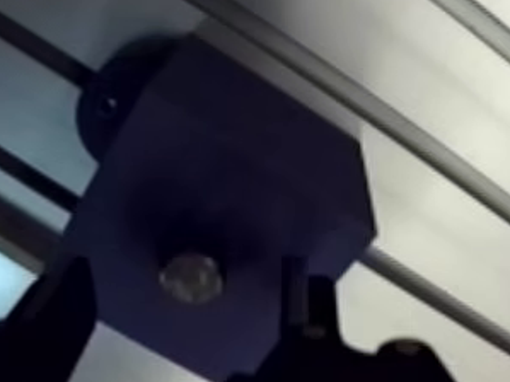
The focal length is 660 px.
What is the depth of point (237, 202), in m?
0.18
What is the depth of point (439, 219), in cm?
25.6
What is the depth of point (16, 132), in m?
0.24
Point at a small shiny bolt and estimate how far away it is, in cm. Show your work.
Position in the image: (191, 278)
Edges: (159, 278), (222, 278)
Span in pixels = 222 - 159 = 63 px
True span ≈ 1.8 cm
Depth = focal length × true span / span in pixels = 660 × 1.8 / 63 = 18.9 cm
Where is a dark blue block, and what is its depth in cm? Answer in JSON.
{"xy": [231, 181], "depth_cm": 17.4}
